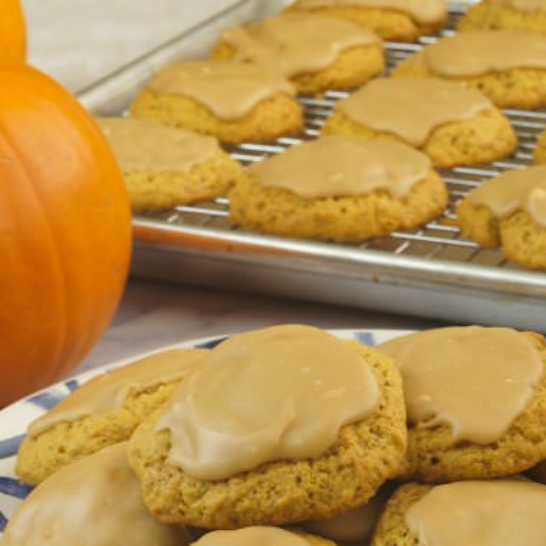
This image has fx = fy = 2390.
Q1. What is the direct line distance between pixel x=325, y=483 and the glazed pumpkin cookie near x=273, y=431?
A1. 19 mm.

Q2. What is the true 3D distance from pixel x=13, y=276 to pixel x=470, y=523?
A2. 219 mm.

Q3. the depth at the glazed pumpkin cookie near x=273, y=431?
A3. 606 mm.

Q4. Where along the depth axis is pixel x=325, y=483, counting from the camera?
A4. 607 mm.

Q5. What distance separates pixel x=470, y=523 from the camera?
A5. 603 mm.

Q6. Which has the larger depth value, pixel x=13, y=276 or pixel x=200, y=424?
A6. Pixel x=13, y=276.

